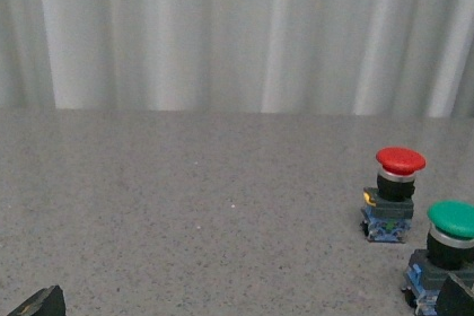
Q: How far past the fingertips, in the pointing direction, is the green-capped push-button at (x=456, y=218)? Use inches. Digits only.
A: 6.4
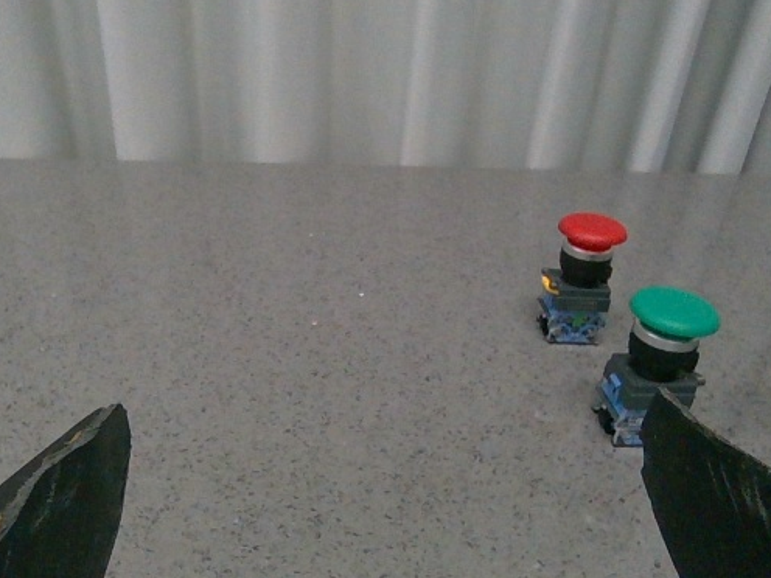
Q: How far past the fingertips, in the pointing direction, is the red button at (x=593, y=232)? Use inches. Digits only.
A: 9.6
